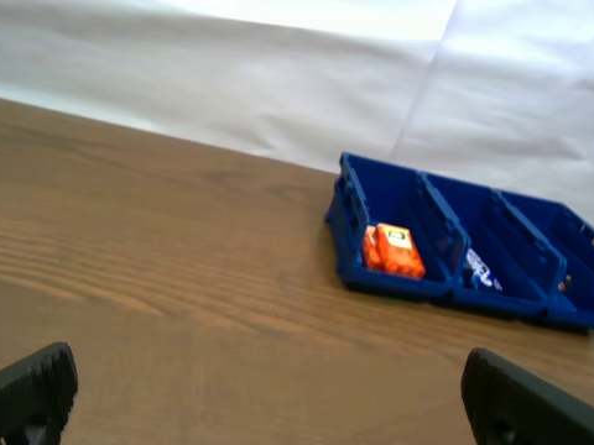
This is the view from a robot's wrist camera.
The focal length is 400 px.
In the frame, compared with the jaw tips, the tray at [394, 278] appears higher.
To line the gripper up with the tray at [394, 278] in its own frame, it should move 108 millimetres to the right and 138 millimetres down.
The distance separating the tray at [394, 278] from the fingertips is 302 millimetres.
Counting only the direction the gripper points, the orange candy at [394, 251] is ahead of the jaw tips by 268 millimetres.
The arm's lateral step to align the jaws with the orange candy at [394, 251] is 110 millimetres to the right.
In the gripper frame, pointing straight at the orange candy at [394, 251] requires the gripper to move down.
